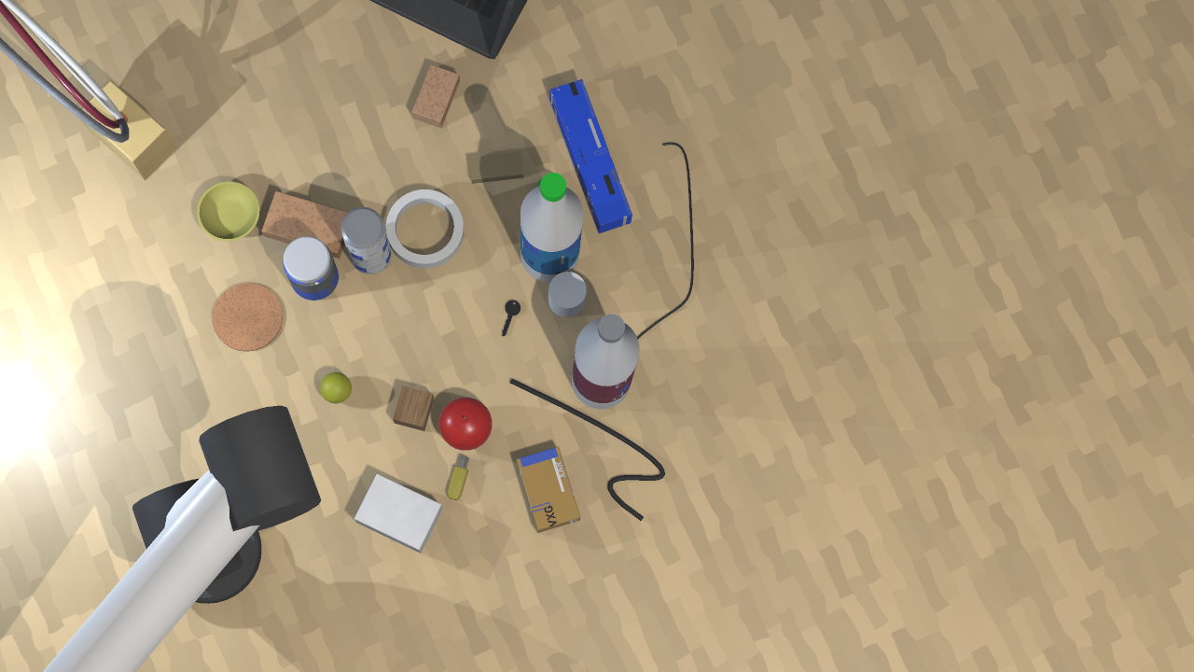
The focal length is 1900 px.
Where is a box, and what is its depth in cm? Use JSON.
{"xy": [436, 96], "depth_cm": 249.0}
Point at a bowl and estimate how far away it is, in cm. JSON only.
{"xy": [228, 211], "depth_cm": 246.8}
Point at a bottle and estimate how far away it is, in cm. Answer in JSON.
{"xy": [550, 229], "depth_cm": 226.3}
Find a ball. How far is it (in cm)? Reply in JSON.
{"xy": [335, 387], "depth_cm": 238.6}
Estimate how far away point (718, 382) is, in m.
2.446
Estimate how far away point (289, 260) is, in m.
2.357
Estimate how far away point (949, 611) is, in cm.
239.2
